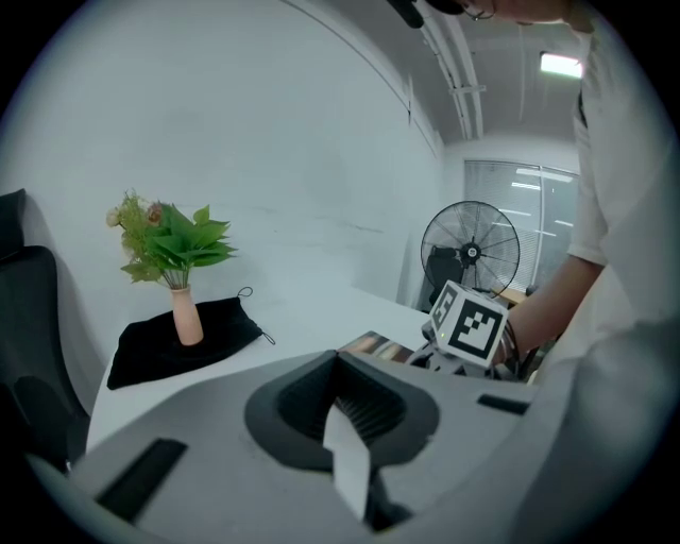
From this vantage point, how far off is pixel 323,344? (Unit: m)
0.356 metres
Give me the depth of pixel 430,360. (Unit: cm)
18.0 centimetres
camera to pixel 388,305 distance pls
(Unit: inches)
24.9 inches
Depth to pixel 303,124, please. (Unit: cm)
45.1 centimetres
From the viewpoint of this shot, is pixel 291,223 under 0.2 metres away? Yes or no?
no
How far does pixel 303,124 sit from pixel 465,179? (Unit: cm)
254.5 centimetres
